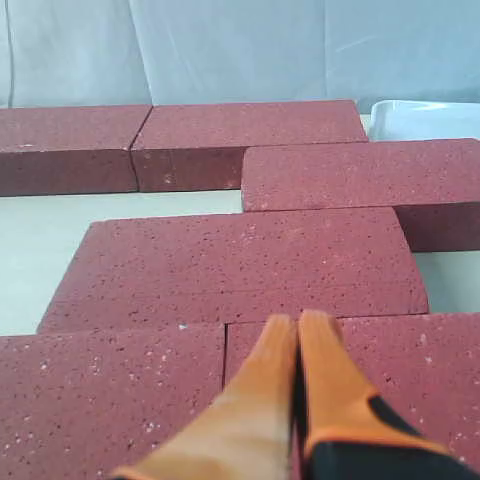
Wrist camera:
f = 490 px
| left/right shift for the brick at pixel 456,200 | Right 13.2 centimetres. |
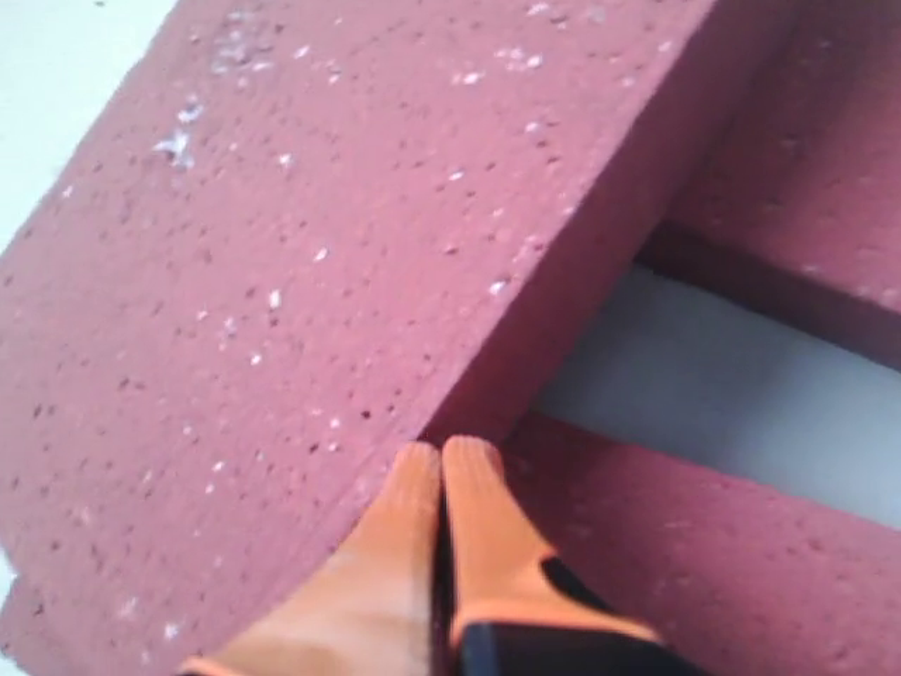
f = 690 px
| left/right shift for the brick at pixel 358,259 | Left 1.8 centimetres. |
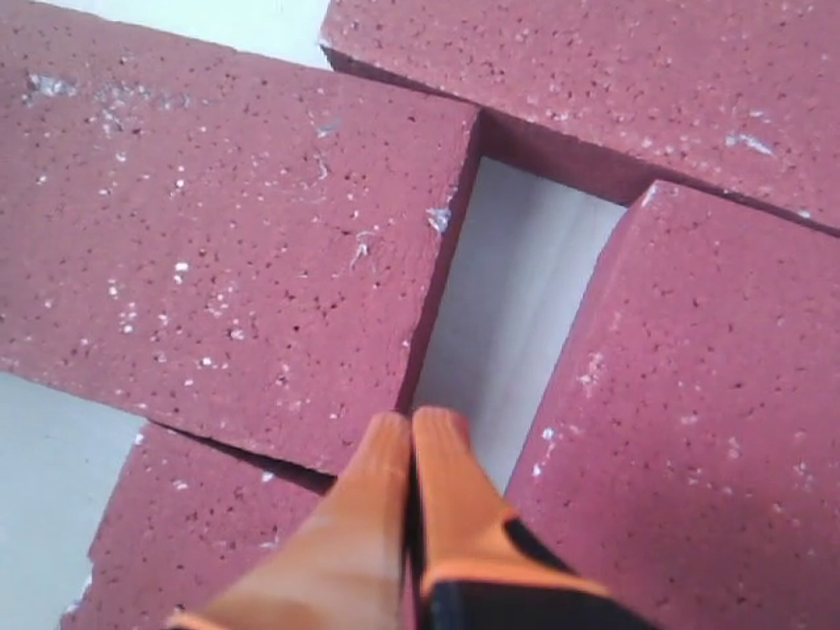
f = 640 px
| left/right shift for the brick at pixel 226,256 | Left 5.7 centimetres. |
